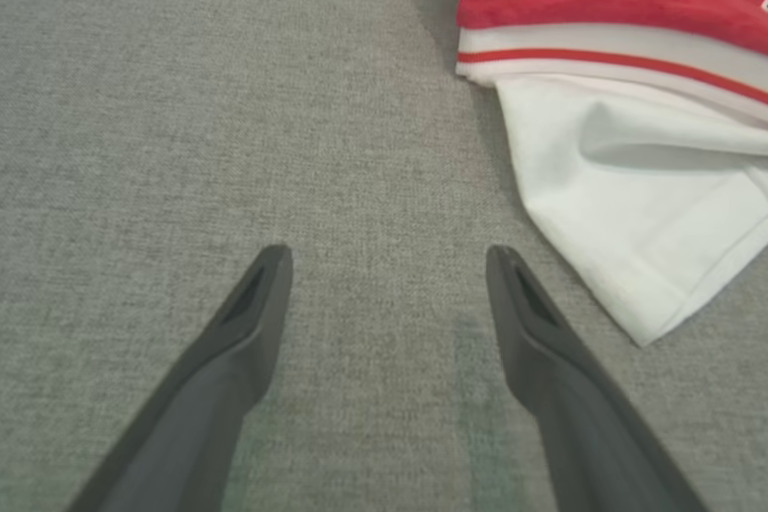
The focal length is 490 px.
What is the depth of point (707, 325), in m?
0.123
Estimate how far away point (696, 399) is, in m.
0.112
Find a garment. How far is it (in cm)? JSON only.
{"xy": [704, 72], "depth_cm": 14.7}
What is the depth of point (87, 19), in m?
0.166
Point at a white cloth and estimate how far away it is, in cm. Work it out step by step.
Location: (664, 183)
Edges: (577, 77), (744, 265)
Size in the image = sqrt((744 - 577)^2 + (265 - 77)^2) = 251 px
Actual size ≈ 7.2 cm
Distance from the camera = focal length * actual size / size in the image = 490 * 7.2 / 251 = 14.1 cm
